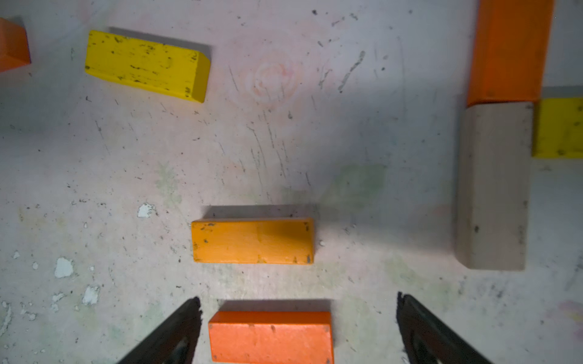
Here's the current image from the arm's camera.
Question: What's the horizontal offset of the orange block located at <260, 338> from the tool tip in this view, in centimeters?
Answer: Left by 2.5 centimeters

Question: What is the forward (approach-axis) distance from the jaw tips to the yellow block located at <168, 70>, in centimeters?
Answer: 10.0 centimeters

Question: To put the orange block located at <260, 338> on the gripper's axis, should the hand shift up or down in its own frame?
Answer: Down

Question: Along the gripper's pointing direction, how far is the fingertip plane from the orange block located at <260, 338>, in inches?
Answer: 0.9 inches

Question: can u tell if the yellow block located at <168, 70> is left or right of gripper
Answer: Left

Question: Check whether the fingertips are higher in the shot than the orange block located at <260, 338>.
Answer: Yes

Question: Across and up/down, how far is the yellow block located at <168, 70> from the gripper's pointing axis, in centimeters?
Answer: Left by 9.0 centimeters, up by 9.3 centimeters

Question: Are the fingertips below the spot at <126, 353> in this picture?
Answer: No

